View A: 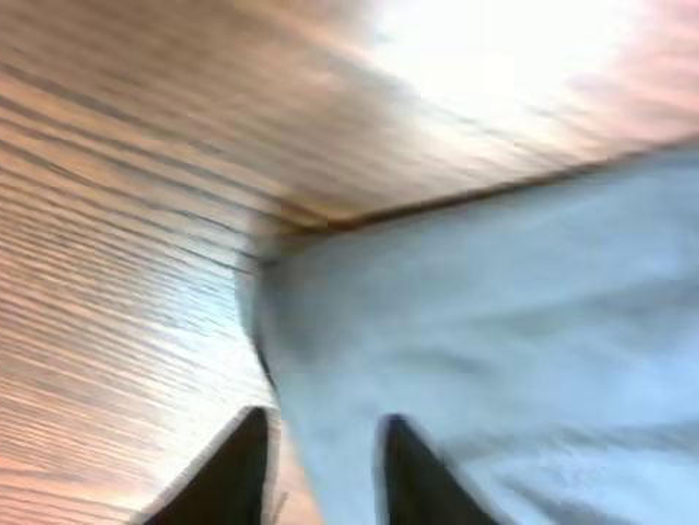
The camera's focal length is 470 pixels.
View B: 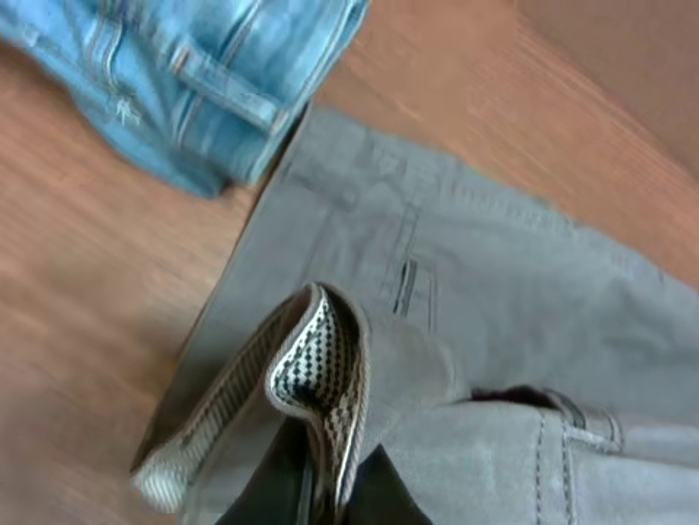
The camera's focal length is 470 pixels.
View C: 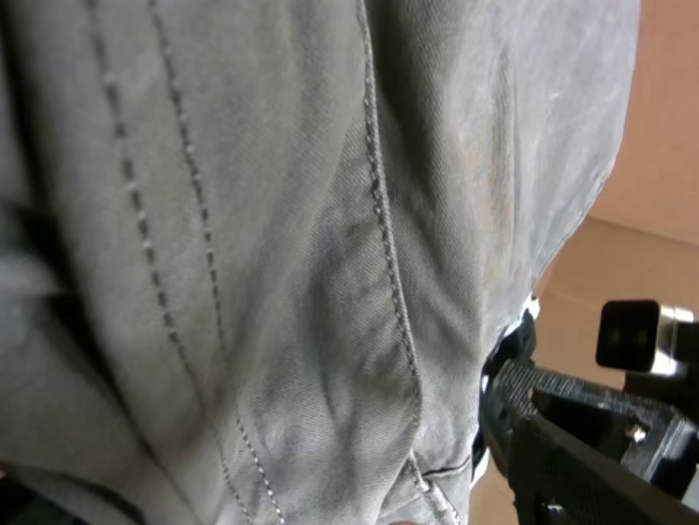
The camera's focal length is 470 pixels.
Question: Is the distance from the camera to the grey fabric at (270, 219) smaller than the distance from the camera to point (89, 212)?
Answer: no

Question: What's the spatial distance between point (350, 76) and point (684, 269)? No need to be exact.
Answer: 41 inches

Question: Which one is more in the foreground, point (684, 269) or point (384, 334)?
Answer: point (384, 334)

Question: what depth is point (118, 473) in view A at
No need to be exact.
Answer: 8 inches

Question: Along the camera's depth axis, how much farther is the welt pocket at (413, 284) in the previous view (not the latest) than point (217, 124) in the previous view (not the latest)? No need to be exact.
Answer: 3 inches

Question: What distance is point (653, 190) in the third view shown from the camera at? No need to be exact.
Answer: 31 inches

